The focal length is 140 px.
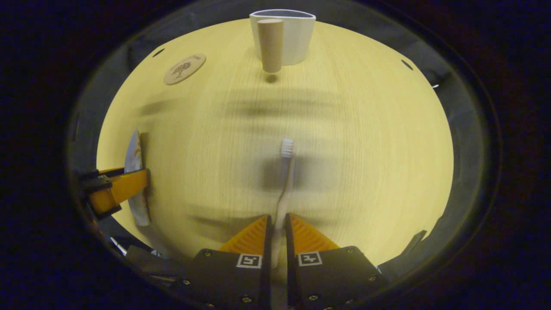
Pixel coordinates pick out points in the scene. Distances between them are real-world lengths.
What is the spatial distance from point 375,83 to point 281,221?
0.912 feet

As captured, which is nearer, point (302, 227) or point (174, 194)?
point (302, 227)

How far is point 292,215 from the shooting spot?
0.138 meters

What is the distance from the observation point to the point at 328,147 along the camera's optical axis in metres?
0.150

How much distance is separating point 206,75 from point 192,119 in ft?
0.286

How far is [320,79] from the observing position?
0.156 metres

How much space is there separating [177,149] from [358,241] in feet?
0.959

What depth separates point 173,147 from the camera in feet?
0.490

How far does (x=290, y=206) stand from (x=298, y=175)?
0.131 ft

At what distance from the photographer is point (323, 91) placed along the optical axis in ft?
0.509

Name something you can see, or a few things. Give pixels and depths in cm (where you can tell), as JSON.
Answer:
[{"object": "toothbrush", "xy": [287, 185], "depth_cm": 14.6}, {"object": "wooden peg handle", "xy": [270, 45]}]

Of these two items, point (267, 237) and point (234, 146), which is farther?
point (234, 146)

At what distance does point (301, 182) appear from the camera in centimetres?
14.7

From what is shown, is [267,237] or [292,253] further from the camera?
[267,237]

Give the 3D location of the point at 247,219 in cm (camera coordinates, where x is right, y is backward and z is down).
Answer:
(-3.4, -14.4, 8.0)

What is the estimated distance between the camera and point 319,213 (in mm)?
144

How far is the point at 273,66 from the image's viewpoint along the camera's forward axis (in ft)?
0.406

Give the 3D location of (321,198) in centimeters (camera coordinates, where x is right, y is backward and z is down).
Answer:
(5.1, -14.5, 5.1)
